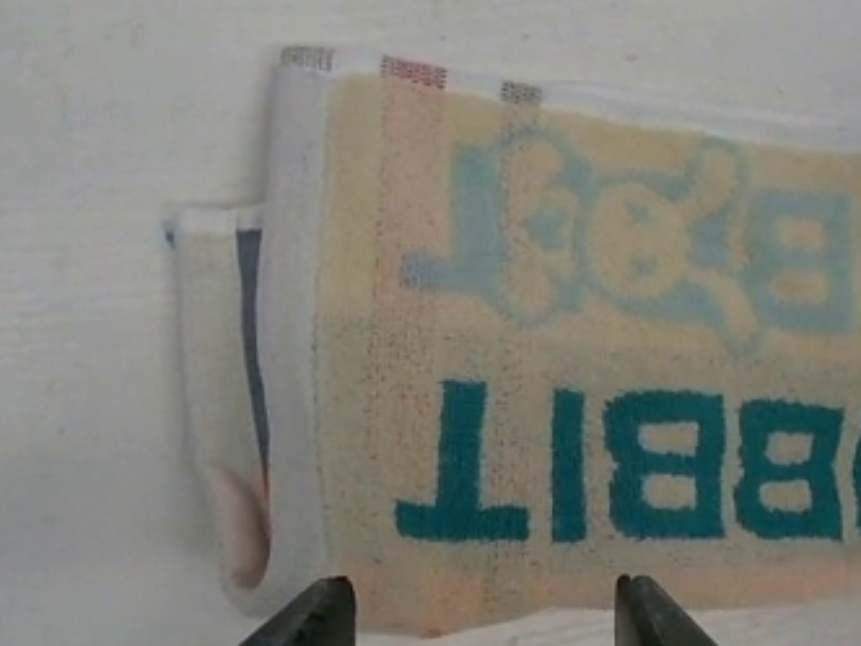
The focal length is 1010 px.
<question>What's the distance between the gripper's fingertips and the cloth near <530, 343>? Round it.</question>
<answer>13cm</answer>
